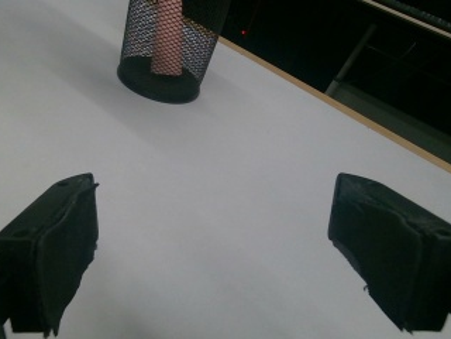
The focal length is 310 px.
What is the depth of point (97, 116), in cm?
23.4
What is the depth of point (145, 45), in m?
0.26
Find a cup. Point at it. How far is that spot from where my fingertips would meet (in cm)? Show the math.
Where the fingertips would meet: pixel (212, 187), depth ≈ 11.2 cm
Cup: pixel (161, 86), depth ≈ 27.4 cm
Forward = object depth − fingertip depth = 27.4 − 11.2 = 16.2 cm
Right of the fingertips ≈ -3.3 cm
Down from the fingertips ≈ -8.0 cm
Distance = √(forward² + right² + down²) = √(16.2² + (-3.3)² + (-8.0)²) = 18.4 cm
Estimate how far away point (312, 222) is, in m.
0.21
